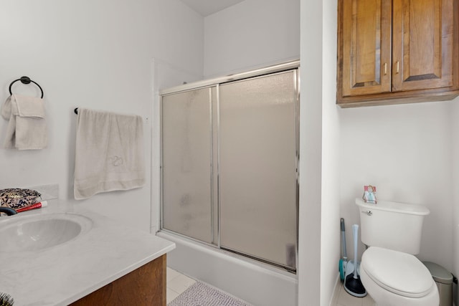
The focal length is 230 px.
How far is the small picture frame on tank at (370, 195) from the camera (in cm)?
181.1
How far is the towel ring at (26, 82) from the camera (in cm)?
137.3
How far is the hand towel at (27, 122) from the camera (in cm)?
131.7
